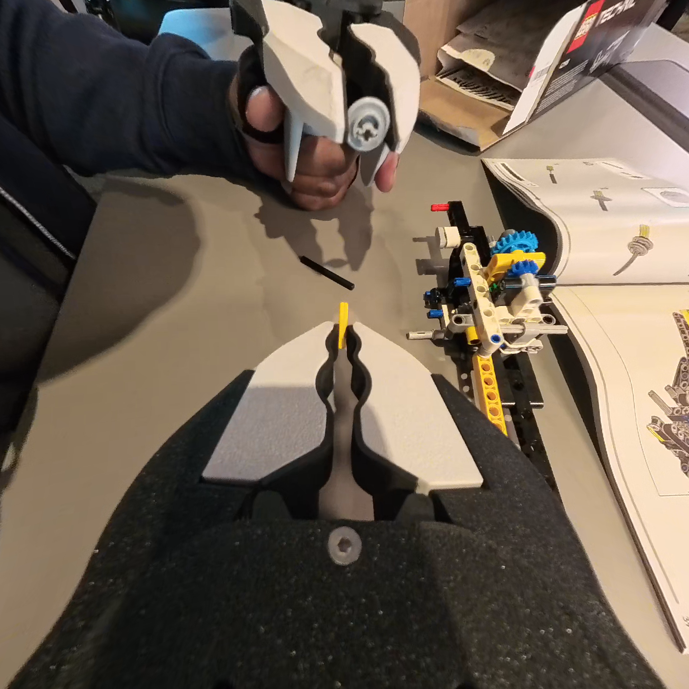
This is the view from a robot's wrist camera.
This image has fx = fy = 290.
Compute the depth of the round grey plastic pulley wheel near (368, 124) in camera coordinates. Tell me briefly.
Answer: 11.4 cm, roughly.
Less than 28 cm between the lens and the point at (41, 498)? (Y/N)
Answer: Y
What's the distance to the point at (600, 18) from the camera position? Answer in a sentence.
Answer: It's 26.6 cm away.
